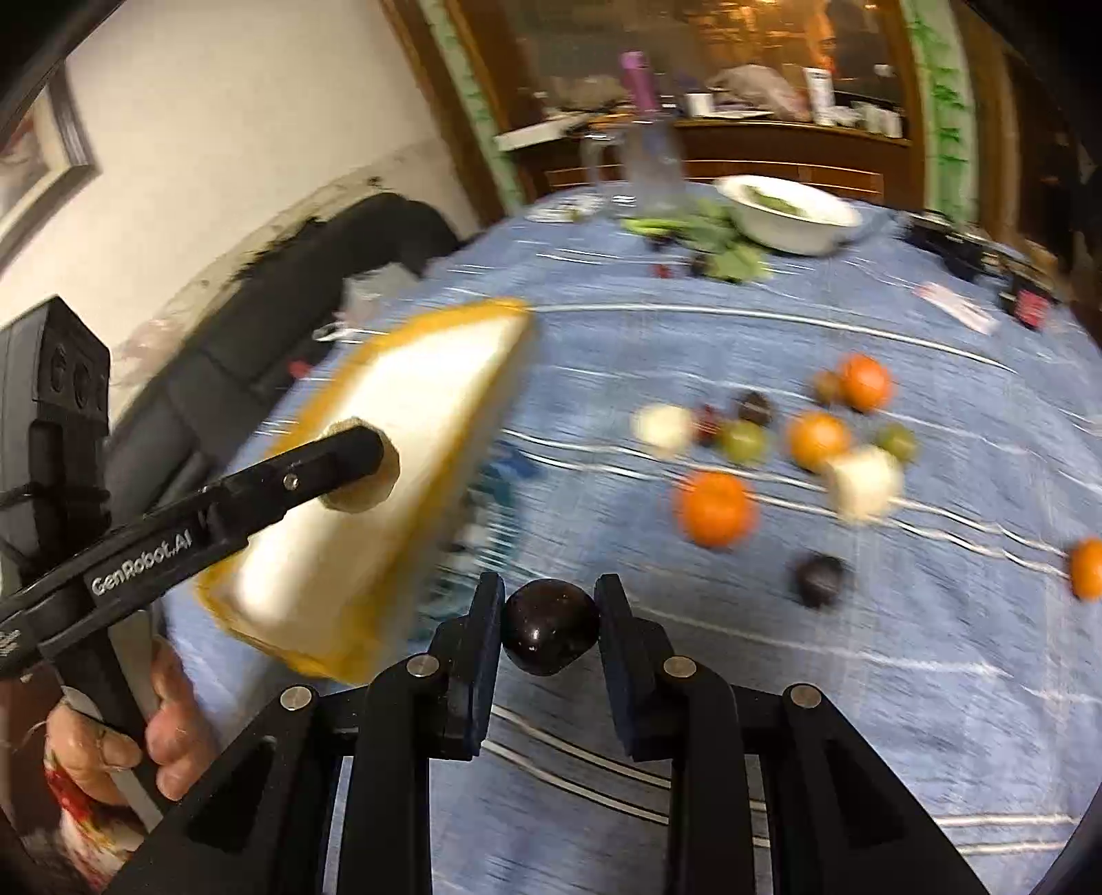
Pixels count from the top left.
### Let's figure out how wide the dark round fruit is.
27 mm

### How far away does the dark sofa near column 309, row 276 sit from the point where this was shot?
966 mm

### Along the viewing direction, how far away is the pale chunk?
150 mm

### what is distance of the tray to the camera
305 mm

